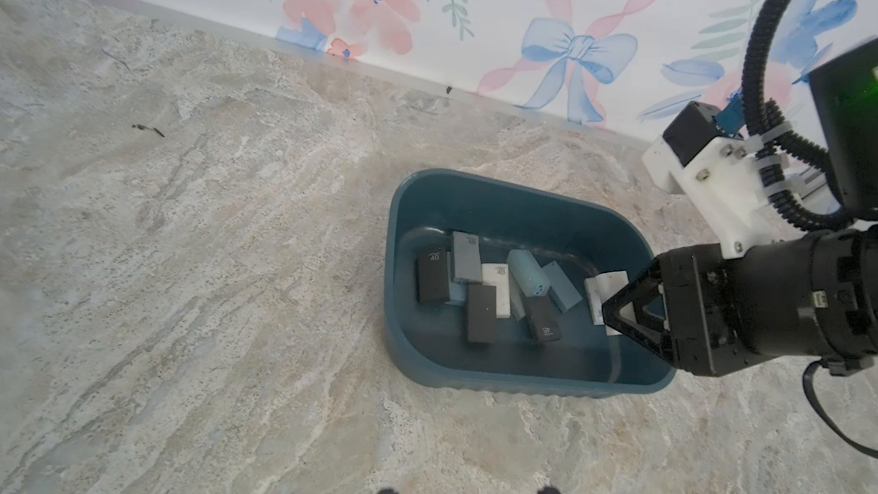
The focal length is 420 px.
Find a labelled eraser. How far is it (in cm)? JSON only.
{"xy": [468, 269], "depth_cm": 35.9}
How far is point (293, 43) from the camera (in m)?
0.460
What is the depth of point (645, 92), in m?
0.559
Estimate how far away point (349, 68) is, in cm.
45.2
